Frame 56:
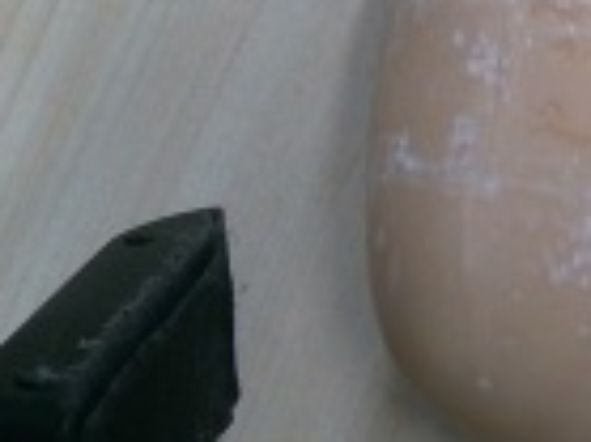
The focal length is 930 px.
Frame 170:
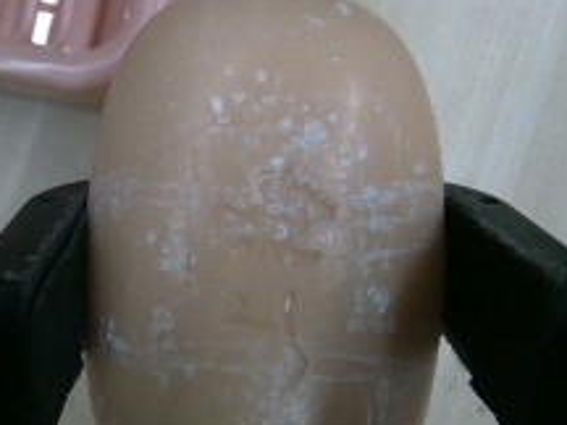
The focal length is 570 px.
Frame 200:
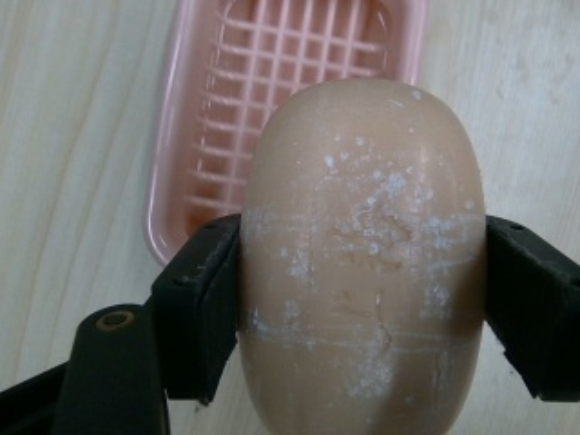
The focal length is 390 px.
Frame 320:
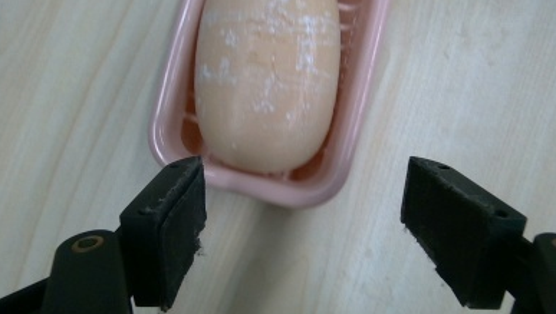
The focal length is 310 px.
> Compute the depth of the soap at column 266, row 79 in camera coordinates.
4.6 inches
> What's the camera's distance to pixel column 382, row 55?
6.4 inches
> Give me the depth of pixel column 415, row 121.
6.3 inches
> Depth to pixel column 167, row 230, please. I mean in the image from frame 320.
2.7 inches
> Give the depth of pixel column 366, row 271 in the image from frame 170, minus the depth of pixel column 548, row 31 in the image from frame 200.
-3.1 inches
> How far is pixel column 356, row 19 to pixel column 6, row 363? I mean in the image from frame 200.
8.1 inches
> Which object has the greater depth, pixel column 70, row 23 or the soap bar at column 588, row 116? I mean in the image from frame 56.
pixel column 70, row 23
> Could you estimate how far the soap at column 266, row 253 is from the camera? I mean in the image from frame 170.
2.9 inches
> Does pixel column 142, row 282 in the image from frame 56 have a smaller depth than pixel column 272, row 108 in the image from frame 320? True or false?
true
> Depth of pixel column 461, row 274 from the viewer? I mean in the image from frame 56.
4.5 inches
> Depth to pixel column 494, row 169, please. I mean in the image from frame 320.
6.3 inches
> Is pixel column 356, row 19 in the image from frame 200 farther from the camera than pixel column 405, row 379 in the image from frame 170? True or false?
true
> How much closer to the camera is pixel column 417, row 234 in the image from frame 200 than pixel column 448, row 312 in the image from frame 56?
1.7 inches
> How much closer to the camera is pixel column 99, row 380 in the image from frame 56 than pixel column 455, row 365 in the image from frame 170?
3.6 inches
